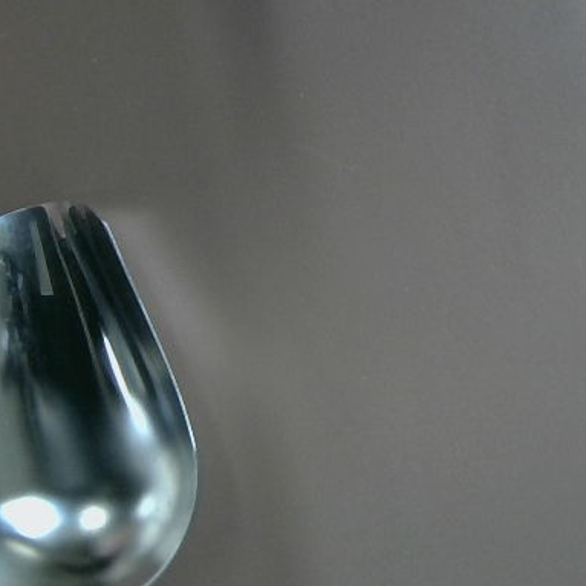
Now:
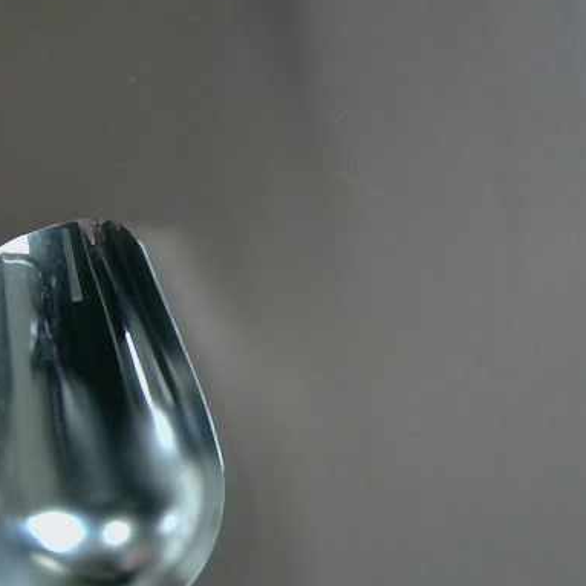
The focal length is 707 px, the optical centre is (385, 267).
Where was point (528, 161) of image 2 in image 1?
[501, 134]
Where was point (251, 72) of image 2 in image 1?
[217, 50]
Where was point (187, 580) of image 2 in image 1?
[163, 561]
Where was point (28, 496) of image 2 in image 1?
[2, 483]
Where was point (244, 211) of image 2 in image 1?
[214, 192]
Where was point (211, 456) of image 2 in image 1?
[185, 441]
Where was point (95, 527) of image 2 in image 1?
[71, 512]
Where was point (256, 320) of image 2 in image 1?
[229, 302]
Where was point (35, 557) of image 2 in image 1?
[11, 544]
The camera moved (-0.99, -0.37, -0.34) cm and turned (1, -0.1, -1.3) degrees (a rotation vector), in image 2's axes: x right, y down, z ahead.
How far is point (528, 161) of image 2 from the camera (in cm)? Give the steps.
In image 1: (501, 134)
Lens distortion: small
With the camera's turn undone = (501, 134) rotated by (-1, 0.1, 1.3) degrees = (505, 149)
Shift in x = 505 - 528 = -23 px
Pixels from centre = 505 - 385 = 120 px
Depth = (focal length * move right - pixels from centre * move ahead) / shift = (707 * (-0.99) - 120 * (-0.34)) / (-23) = (-699.93 - (-40.8)) / (-23) = -659.13 / (-23) = 28.7 cm
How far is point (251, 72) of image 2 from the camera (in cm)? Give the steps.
In image 1: (217, 50)
Lens distortion: small
With the camera's turn undone = (217, 50) rotated by (-1, 0.1, 1.3) degrees = (224, 60)
Shift in x = 224 - 251 = -27 px
Pixels from centre = 224 - 385 = -161 px
Depth = (focal length * move right - pixels from centre * move ahead) / shift = (707 * (-0.99) - (-161) * (-0.34)) / (-27) = (-699.93 - 54.74) / (-27) = -754.67 / (-27) = 28.0 cm
